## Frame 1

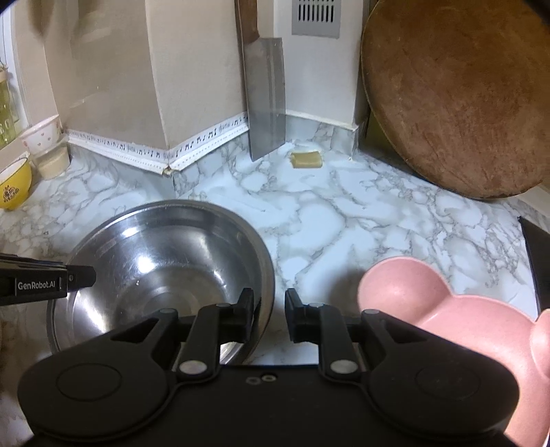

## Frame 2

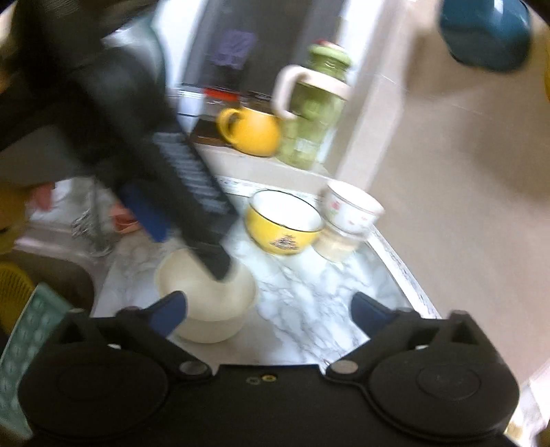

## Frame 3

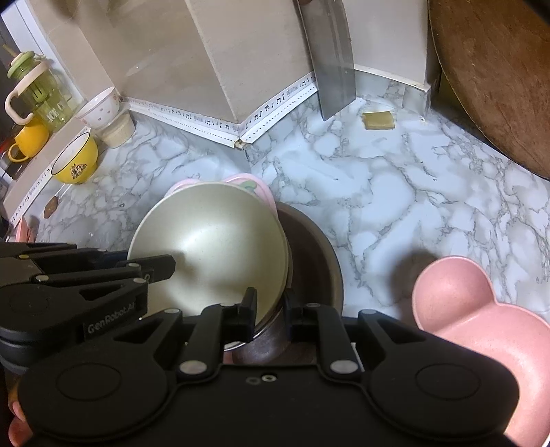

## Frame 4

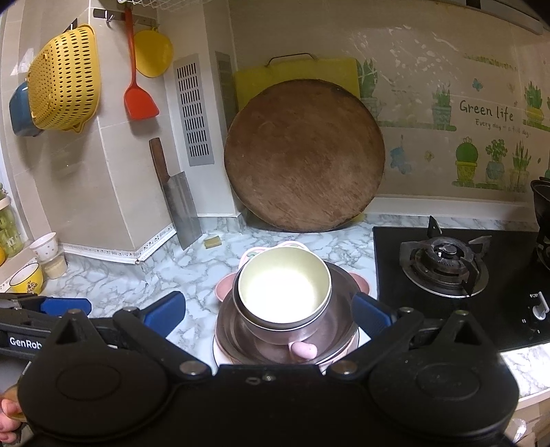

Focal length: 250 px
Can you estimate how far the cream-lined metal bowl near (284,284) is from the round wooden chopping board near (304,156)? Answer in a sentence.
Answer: The distance of the round wooden chopping board near (304,156) from the cream-lined metal bowl near (284,284) is about 33.5 centimeters.
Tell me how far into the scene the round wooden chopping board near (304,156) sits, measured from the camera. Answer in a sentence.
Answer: From the lens, the round wooden chopping board near (304,156) is about 55.3 centimeters away.
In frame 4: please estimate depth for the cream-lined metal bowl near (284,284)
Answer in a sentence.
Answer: The cream-lined metal bowl near (284,284) has a depth from the camera of 32.2 centimeters.
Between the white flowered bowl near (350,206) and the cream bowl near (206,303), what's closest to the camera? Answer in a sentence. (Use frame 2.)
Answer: Looking at the white flowered bowl near (350,206) and the cream bowl near (206,303), the camera sits closer to the cream bowl.
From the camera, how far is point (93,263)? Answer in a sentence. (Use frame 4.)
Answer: The distance from the camera to point (93,263) is 58.6 centimeters.
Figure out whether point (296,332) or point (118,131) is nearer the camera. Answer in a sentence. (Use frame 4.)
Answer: Weighing point (118,131) against point (296,332) for camera distance, the nearer is point (296,332).
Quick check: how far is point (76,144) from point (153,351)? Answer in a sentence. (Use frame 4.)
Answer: Between point (76,144) and point (153,351), the distance is 58.3 centimeters.
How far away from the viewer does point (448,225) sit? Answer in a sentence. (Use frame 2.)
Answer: Along the camera's viewing axis, point (448,225) is 30.7 centimeters out.
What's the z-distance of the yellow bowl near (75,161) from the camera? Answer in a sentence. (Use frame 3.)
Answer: From the lens, the yellow bowl near (75,161) is about 39.8 centimeters away.
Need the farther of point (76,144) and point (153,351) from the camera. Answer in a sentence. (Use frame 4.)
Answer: Depth comparison of point (76,144) and point (153,351): the farther is point (76,144).
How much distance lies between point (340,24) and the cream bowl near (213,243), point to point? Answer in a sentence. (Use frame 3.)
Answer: Point (340,24) and the cream bowl near (213,243) are 34.0 centimeters apart.
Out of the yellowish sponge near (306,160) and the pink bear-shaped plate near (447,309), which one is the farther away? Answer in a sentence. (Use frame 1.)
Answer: Between the yellowish sponge near (306,160) and the pink bear-shaped plate near (447,309), the more distant from the lens is the yellowish sponge.
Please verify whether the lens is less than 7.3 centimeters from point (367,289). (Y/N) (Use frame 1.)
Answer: N
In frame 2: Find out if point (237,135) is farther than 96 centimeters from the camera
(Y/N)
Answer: N
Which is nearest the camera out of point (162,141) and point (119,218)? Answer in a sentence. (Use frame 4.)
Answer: Between point (162,141) and point (119,218), the one closer to the camera is point (119,218).
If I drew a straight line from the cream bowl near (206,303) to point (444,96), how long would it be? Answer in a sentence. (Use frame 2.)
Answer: The Euclidean distance from the cream bowl near (206,303) to point (444,96) measures 48.3 centimeters.
